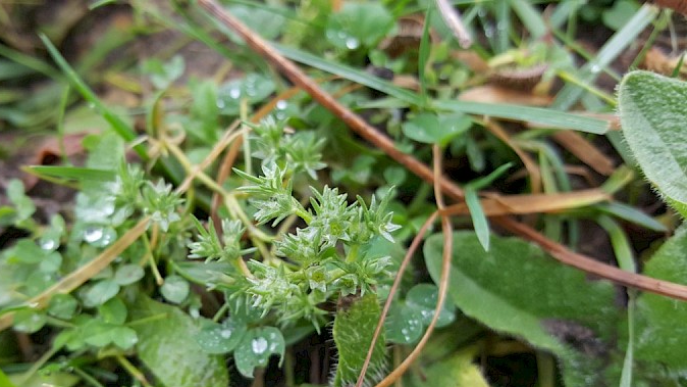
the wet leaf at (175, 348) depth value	12.6 cm
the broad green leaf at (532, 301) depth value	12.5 cm
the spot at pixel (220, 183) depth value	13.6 cm
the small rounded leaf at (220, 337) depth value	12.3 cm
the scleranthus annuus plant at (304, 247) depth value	10.7 cm
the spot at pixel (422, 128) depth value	13.4 cm
